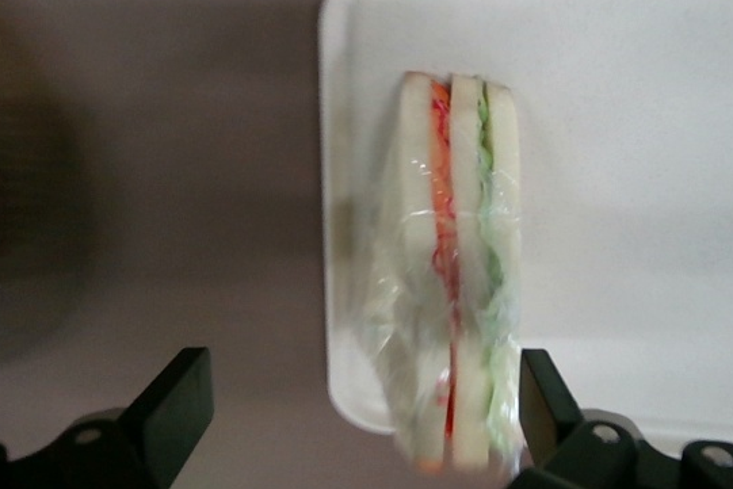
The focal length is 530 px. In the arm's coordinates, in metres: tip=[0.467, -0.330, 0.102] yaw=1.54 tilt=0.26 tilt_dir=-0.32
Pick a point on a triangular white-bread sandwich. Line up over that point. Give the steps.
Triangular white-bread sandwich: pixel (459, 277)
Where the gripper would land: (385, 275)
Offset right in the picture ~ 0.029 m
Offset up in the picture ~ 0.005 m
Picture right, in the arm's axes = (cos(yaw), sin(yaw)) = (cos(1.54), sin(1.54)) = (0.031, 1.000)
Picture up, in the arm's axes = (-sin(yaw), cos(yaw)) = (-1.000, 0.031)
Move = offset right * picture right + offset up * picture up = 0.029 * (0.031, 1.000) + 0.005 * (-1.000, 0.031) = (-0.004, 0.029) m
New position = tip + move = (0.467, -0.330) + (-0.004, 0.029) = (0.463, -0.301) m
Length of the move = sqrt((-0.004)**2 + 0.029**2) = 0.029 m
Lined up before the move (within 0.02 m)? 0.029 >= 0.02, so no
